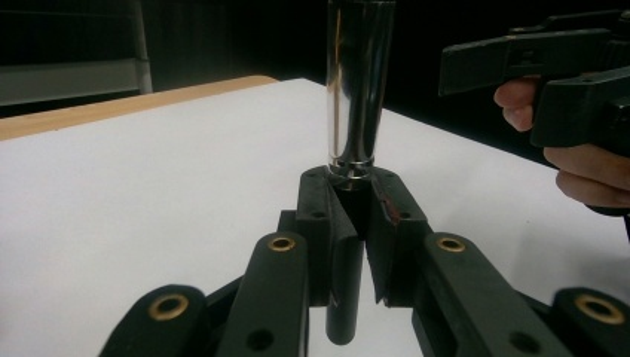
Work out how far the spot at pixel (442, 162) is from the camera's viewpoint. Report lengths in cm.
Approximately 39.1 cm.
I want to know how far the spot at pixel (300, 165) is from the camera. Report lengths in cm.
Approximately 33.1 cm.
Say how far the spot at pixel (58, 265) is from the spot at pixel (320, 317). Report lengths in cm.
They're about 15.7 cm apart.
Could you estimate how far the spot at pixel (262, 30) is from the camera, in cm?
Looks like 136.7 cm.
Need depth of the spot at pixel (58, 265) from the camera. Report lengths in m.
Close to 0.188 m.
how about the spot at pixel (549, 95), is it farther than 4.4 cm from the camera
Yep.
